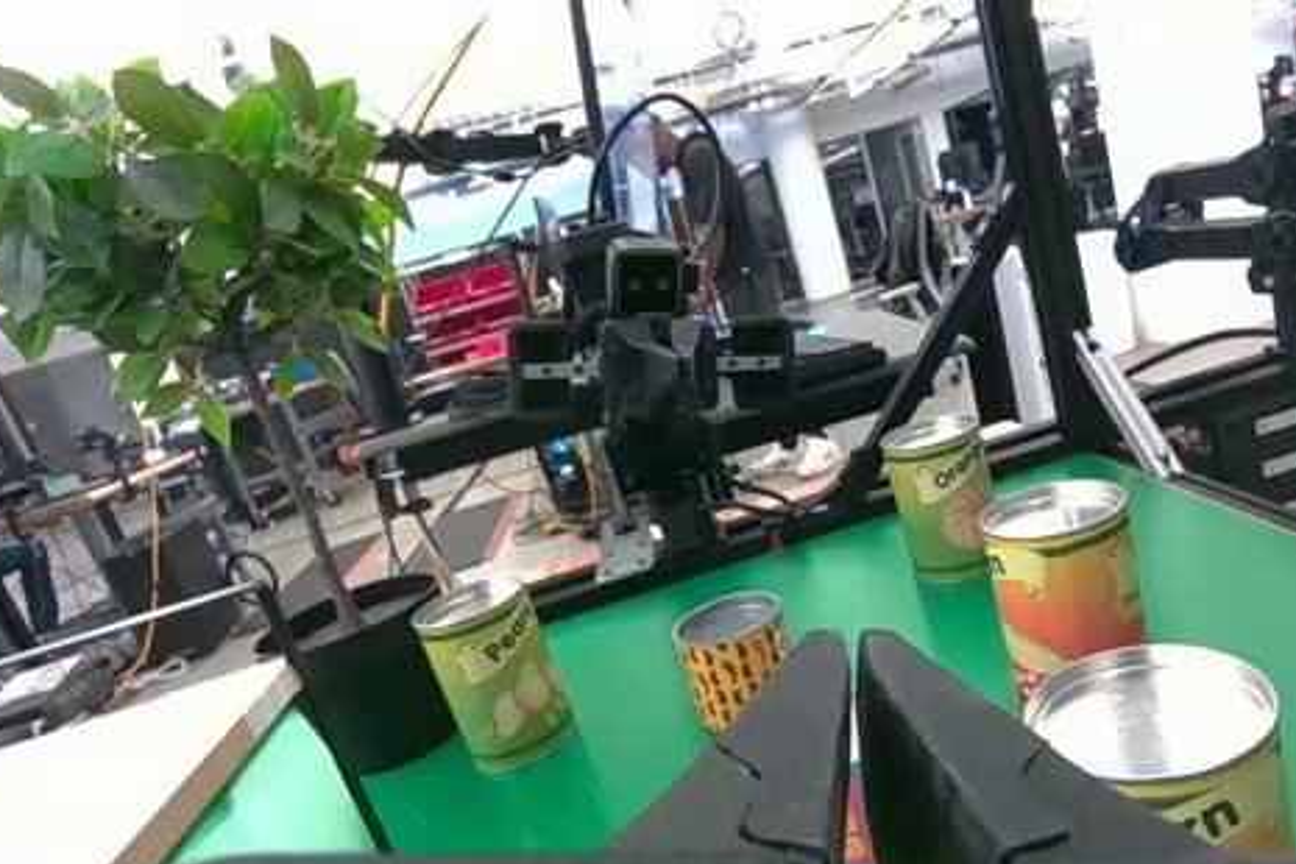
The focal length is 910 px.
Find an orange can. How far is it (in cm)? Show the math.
Location: (1054, 528)
Edges: (999, 602), (1135, 571)
Span in pixels = √((1135 − 999)² + (602 − 571)²) = 139 px
Real span ≈ 6.2 cm
Distance = focal length × real span ÷ span in pixels = 910 × 6.2 ÷ 139 = 40.6 cm
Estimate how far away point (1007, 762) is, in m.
0.071
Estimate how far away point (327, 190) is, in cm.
49.4
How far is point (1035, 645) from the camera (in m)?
0.420
